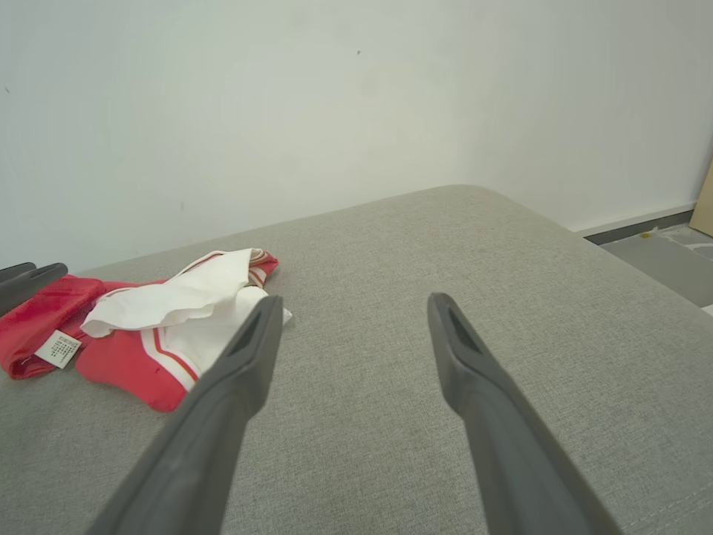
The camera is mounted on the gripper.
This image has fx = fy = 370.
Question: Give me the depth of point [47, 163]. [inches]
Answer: 24.9 inches

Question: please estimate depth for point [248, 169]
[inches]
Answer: 27.6 inches

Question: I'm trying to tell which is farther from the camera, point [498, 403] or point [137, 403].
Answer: Point [137, 403]

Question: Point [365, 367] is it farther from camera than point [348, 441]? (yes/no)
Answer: Yes

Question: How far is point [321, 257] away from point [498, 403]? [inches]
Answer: 13.9 inches

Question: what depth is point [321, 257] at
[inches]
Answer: 16.4 inches

